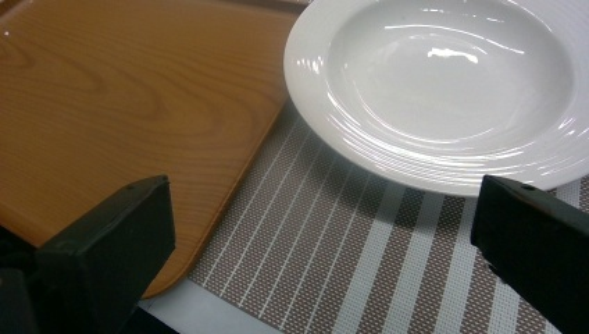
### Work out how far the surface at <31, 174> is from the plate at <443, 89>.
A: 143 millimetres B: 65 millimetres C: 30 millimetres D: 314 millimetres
D

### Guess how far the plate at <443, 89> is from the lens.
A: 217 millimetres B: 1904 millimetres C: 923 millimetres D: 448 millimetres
A

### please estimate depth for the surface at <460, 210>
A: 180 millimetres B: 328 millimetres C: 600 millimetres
A

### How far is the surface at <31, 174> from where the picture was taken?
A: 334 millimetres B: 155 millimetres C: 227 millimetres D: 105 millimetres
C

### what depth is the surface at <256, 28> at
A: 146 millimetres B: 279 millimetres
B

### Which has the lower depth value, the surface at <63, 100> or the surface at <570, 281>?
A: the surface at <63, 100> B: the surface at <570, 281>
B

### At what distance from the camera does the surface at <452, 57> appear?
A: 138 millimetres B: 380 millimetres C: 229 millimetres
C

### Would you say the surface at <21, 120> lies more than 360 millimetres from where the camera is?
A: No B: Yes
A

